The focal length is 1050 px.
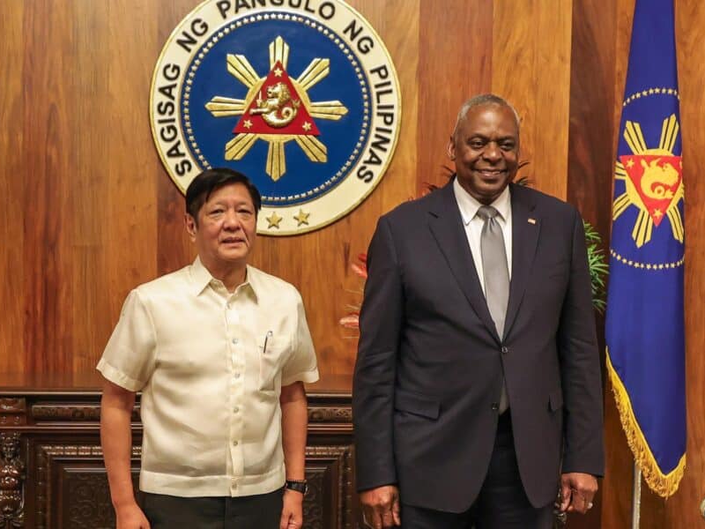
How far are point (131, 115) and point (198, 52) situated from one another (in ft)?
1.10

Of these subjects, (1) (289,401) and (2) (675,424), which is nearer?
(1) (289,401)

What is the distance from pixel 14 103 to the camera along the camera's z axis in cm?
374

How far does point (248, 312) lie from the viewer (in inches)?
89.3

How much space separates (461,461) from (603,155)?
6.89ft

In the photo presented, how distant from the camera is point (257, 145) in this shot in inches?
151

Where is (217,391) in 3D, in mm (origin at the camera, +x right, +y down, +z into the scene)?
(-286, 267, 2201)

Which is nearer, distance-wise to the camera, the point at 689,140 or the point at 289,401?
the point at 289,401

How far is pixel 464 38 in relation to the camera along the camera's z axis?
3.89 metres

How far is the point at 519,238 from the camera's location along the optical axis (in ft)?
7.47

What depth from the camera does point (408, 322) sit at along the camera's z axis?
229cm

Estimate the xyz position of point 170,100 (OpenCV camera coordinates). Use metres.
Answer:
(-0.66, -0.60, 3.78)

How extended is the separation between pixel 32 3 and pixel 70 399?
4.73ft

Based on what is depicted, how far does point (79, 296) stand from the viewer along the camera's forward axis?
381cm

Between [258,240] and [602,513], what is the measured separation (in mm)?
1685

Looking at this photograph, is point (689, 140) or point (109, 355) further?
point (689, 140)

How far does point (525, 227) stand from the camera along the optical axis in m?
2.29

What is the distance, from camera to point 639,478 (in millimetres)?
3711

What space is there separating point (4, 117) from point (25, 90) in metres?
0.12

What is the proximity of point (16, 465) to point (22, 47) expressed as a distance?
4.87ft

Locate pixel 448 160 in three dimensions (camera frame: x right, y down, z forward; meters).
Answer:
(0.36, -0.39, 3.92)
